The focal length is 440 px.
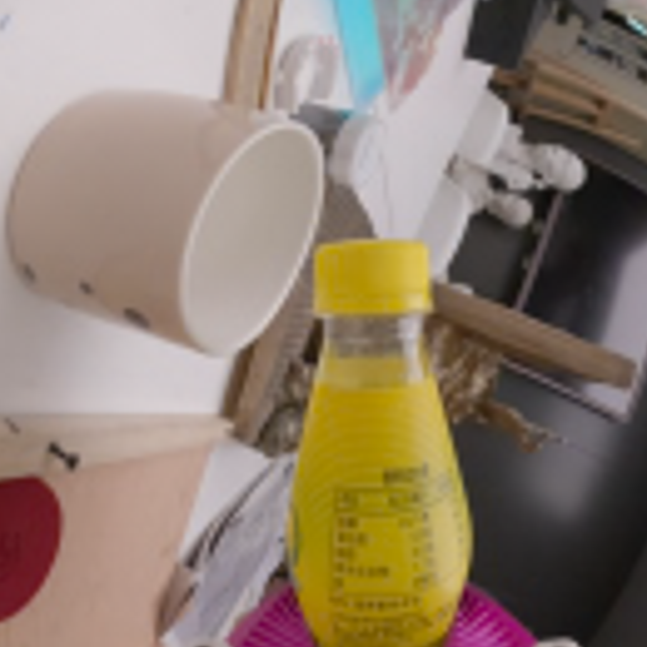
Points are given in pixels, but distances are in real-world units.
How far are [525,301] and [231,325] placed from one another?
2.382 meters

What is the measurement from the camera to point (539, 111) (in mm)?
2339

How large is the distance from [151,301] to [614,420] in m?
2.755

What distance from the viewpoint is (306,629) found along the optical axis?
10.0cm

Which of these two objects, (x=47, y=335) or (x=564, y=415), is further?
(x=564, y=415)

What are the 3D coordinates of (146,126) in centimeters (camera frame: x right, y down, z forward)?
(-5.3, -6.0, 11.1)

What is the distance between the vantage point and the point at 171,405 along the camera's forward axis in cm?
29.8

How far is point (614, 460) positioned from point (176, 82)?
9.197 ft

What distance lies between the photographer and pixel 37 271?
12.7 cm

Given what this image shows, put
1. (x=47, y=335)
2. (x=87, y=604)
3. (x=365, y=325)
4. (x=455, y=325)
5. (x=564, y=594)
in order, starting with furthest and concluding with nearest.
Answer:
(x=564, y=594) > (x=455, y=325) > (x=87, y=604) > (x=47, y=335) > (x=365, y=325)

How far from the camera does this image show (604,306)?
215.4cm

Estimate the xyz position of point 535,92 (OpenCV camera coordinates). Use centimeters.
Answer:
(120.2, -151.6, 217.7)

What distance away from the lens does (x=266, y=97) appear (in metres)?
0.237

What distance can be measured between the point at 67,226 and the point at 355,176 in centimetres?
22.4

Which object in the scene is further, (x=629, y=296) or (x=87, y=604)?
(x=629, y=296)

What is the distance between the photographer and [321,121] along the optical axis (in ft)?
0.924

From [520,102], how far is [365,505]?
291.7 cm

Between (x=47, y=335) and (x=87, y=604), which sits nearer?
(x=47, y=335)

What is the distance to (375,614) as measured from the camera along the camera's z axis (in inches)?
3.50

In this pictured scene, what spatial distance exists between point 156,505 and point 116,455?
123mm

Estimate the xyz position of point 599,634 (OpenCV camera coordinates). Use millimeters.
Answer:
(1806, 1994, 1881)

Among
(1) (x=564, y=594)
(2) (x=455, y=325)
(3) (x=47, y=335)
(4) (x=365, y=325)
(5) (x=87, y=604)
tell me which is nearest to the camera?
(4) (x=365, y=325)

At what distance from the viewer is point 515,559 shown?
2.138 meters
